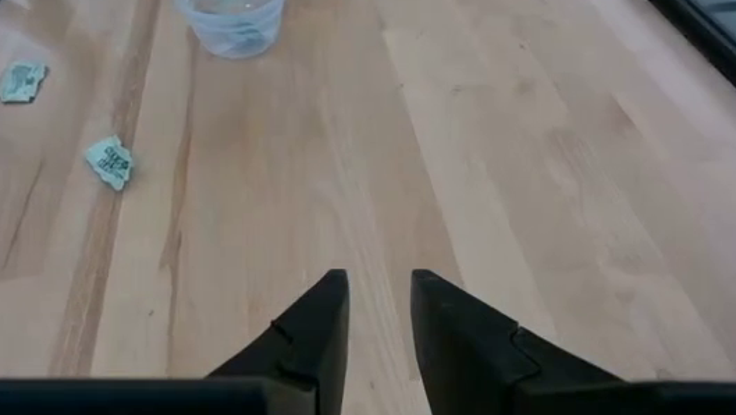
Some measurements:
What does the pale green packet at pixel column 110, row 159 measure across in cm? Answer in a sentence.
The real width of the pale green packet at pixel column 110, row 159 is roughly 2.9 centimetres.

